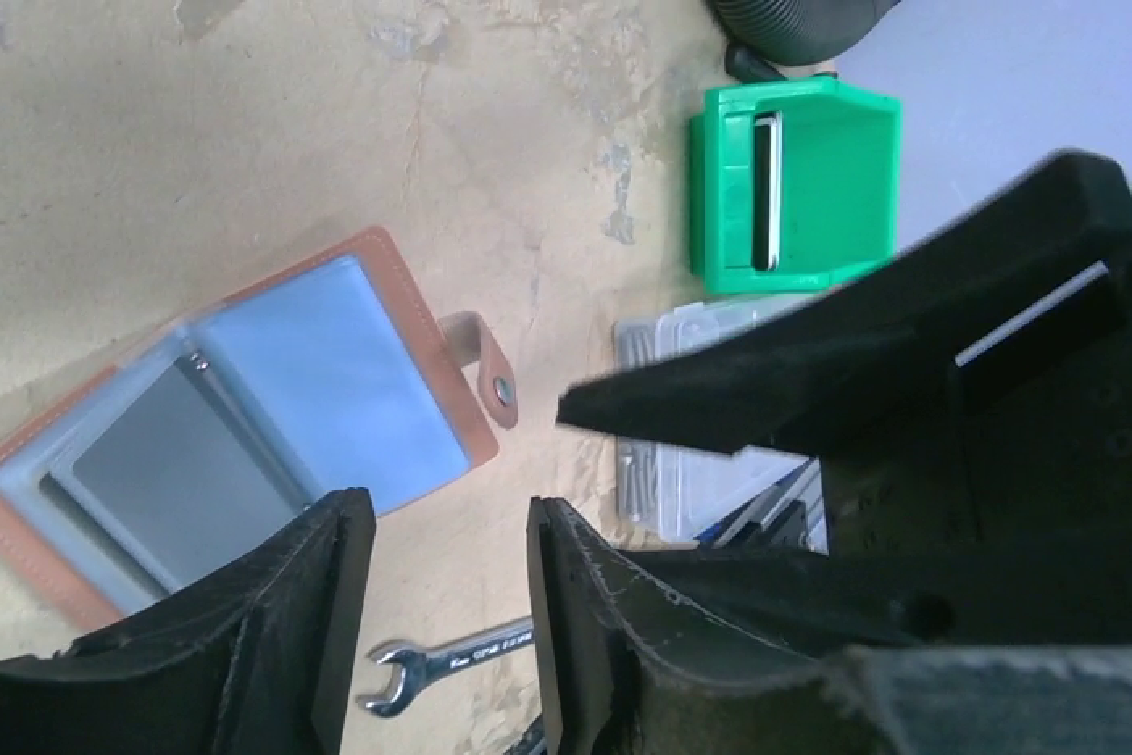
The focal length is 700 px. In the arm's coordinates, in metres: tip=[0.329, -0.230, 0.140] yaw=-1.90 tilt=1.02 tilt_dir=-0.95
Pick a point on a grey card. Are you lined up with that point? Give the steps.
Grey card: pixel (178, 476)
Spot straight below the gripper: (218, 442)
Gap right in the image ≈ -0.015 m
Gap up in the image ≈ -0.009 m
Image right, in the arm's axes = (cos(yaw), sin(yaw)) = (cos(-1.90), sin(-1.90)) = (-0.323, -0.946)
Image up, in the arm's axes = (-sin(yaw), cos(yaw)) = (0.946, -0.323)
Move = gap right · image right + gap up · image up = -0.015 · (-0.323, -0.946) + (-0.009) · (0.946, -0.323) = (-0.004, 0.017) m
Goal = tip + move = (0.329, -0.230) + (-0.004, 0.017) = (0.325, -0.213) m
Length of the move = √((-0.004)² + 0.017²) = 0.017 m
Lined up (within 0.02 m)? 0.017 < 0.02, so yes
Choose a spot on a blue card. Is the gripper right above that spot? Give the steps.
Blue card: pixel (331, 378)
Spot straight below the gripper: (218, 442)
Gap right in the image ≈ 0.042 m
Gap up in the image ≈ 0.021 m
Image right, in the arm's axes = (cos(yaw), sin(yaw)) = (cos(-1.90), sin(-1.90)) = (-0.323, -0.946)
Image up, in the arm's axes = (-sin(yaw), cos(yaw)) = (0.946, -0.323)
Move = gap right · image right + gap up · image up = 0.042 · (-0.323, -0.946) + 0.021 · (0.946, -0.323) = (0.006, -0.047) m
Goal = tip + move = (0.329, -0.230) + (0.006, -0.047) = (0.335, -0.277) m
Length of the move = √(0.006² + (-0.047)²) = 0.047 m
Lined up (within 0.02 m)? 0.047 ≥ 0.02, so no
